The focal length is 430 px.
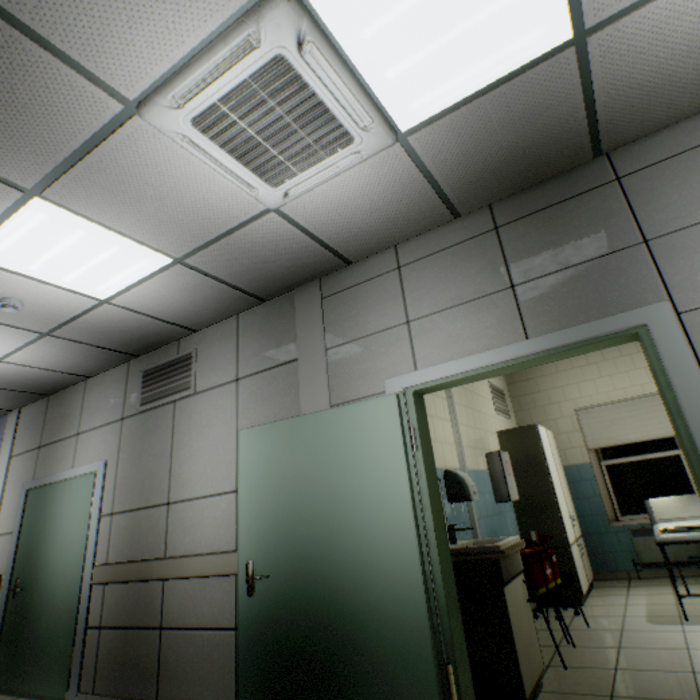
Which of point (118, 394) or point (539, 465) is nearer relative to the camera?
point (118, 394)

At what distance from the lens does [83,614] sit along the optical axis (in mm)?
4582

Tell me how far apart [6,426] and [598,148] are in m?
8.26

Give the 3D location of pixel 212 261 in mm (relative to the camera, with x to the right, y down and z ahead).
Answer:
(-1094, -726, 3492)

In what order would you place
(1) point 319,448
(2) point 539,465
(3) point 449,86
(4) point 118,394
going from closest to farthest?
(3) point 449,86
(1) point 319,448
(4) point 118,394
(2) point 539,465

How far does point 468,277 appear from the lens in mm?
3087

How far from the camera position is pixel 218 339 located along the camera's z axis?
4.53 metres

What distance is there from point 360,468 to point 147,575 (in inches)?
99.4

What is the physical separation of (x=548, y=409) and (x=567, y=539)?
2.40 metres

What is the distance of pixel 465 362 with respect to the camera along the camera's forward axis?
2.92 metres

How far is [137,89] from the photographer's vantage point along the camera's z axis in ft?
6.75

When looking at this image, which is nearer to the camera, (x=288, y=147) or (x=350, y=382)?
(x=288, y=147)

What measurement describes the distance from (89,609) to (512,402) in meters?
6.42

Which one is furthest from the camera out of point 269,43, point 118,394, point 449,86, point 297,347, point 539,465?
point 539,465

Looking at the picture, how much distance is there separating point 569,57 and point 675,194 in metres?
1.09

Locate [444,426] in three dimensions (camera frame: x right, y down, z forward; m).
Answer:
(0.99, 0.79, 4.50)

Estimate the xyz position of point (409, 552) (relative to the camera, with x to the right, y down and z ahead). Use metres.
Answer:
(0.38, 1.26, 2.76)

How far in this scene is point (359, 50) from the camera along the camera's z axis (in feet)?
6.38

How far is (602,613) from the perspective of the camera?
4.71 m

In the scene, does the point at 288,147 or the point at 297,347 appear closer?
the point at 288,147

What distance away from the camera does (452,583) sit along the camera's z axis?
2.81 m

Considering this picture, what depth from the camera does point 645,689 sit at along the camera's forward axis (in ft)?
9.57

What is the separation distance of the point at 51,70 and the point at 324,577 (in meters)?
3.20
